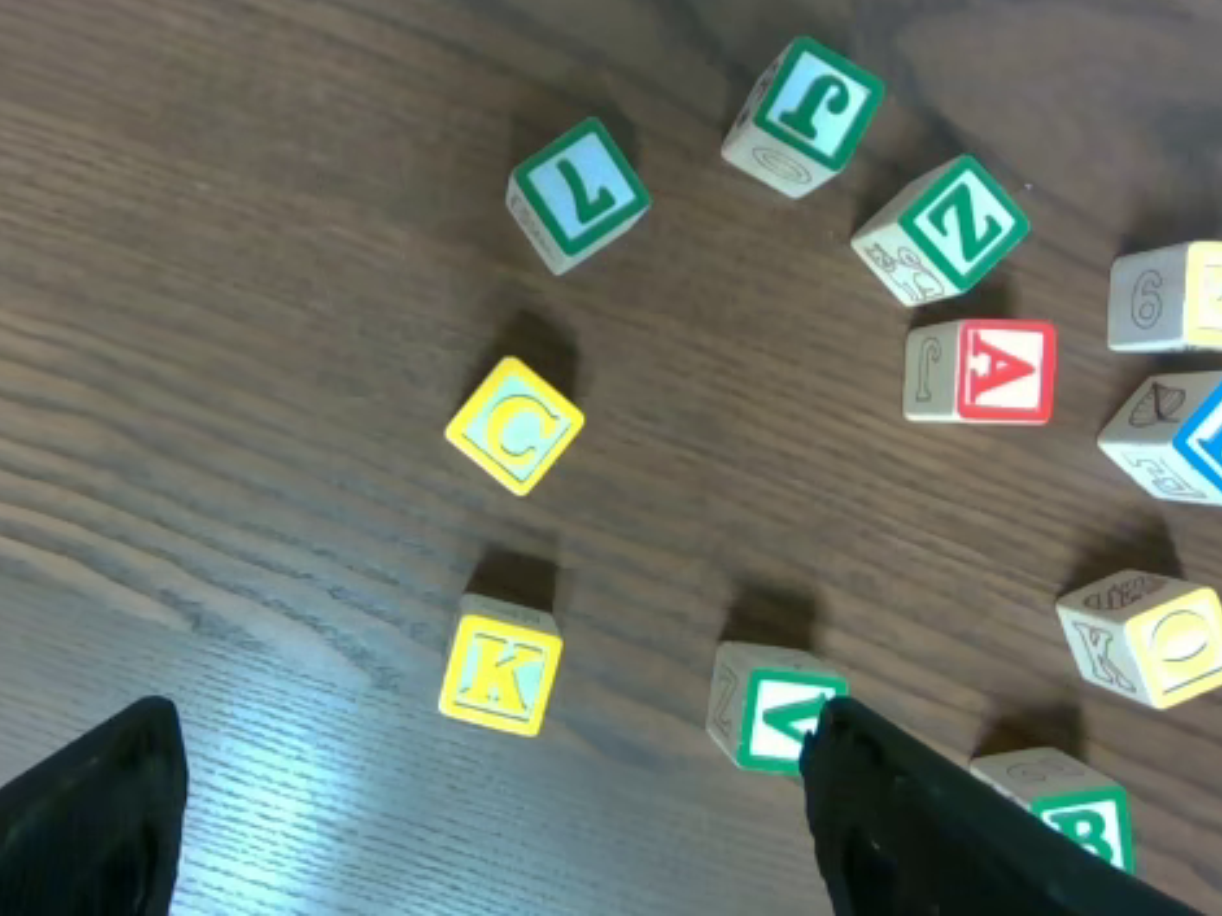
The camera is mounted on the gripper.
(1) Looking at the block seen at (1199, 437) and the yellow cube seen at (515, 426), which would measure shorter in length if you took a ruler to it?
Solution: yellow cube
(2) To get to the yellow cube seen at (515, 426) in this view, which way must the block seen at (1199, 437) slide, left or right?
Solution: left
